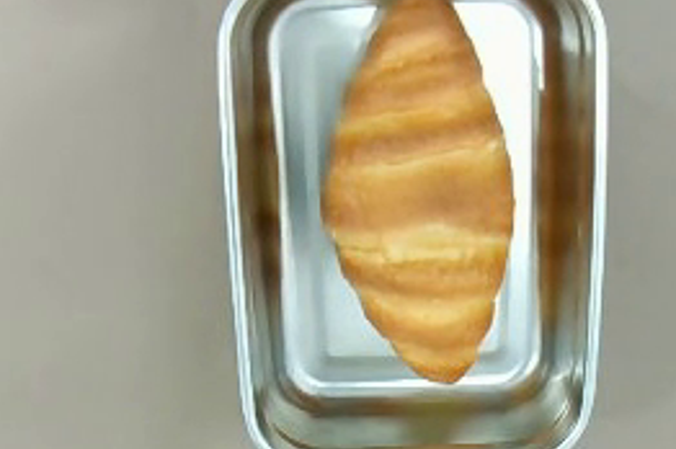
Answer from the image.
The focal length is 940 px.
Seen from the camera, the golden croissant @ <419, 197> lies at a depth of 12.3 inches.
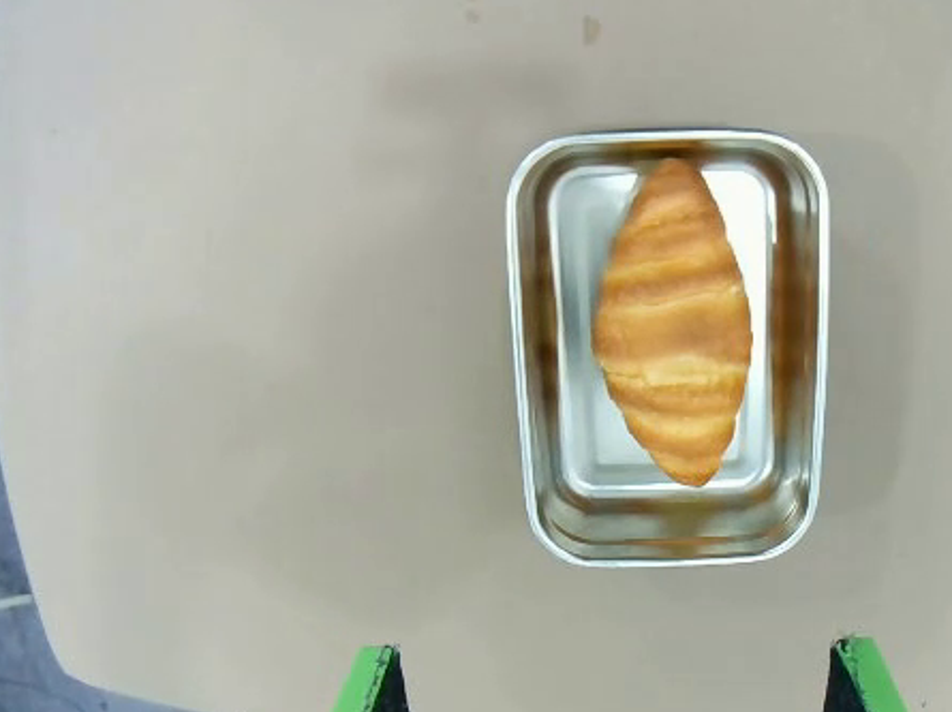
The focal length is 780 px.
Seen from the camera, the golden croissant @ <672, 326> lies at a depth of 12.3 inches.
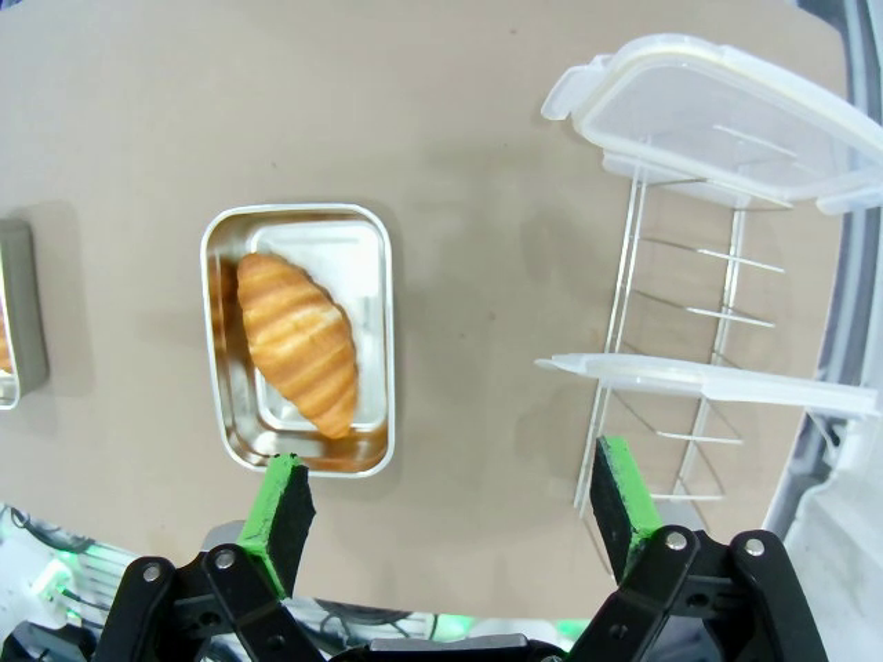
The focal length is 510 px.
Seen from the camera, the golden croissant @ <298, 334> lies at a depth of 12.9 inches.
